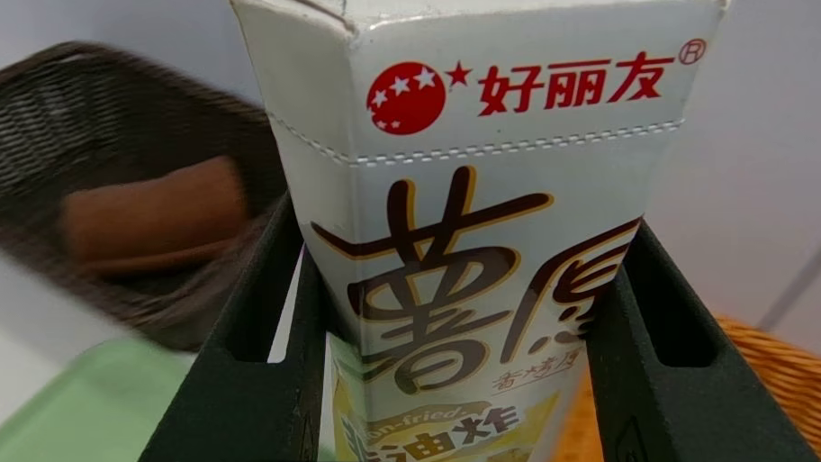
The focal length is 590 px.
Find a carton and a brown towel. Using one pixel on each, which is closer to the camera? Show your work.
Carton: at (482, 15), depth: about 6.1 cm
Brown towel: at (157, 224), depth: about 40.7 cm
Compare the depths: 6.1 < 40.7
Closer: carton
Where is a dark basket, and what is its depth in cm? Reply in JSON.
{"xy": [85, 119], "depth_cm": 53.8}
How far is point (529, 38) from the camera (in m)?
0.06
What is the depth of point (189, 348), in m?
0.40
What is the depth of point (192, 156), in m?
0.50
